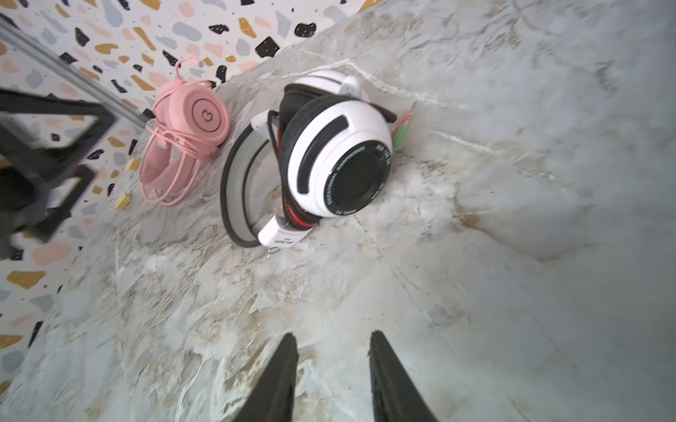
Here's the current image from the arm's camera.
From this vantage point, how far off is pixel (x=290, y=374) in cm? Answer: 8.1 cm
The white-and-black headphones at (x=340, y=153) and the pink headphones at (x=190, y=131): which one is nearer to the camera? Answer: the white-and-black headphones
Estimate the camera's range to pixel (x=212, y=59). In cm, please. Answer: 56.6 cm
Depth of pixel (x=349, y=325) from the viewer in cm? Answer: 20.8 cm
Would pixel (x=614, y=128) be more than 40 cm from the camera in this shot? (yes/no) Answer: no
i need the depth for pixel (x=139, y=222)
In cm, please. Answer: 48.5 cm
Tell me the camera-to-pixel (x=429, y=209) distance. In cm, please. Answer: 21.5 cm
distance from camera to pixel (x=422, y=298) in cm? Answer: 19.0 cm
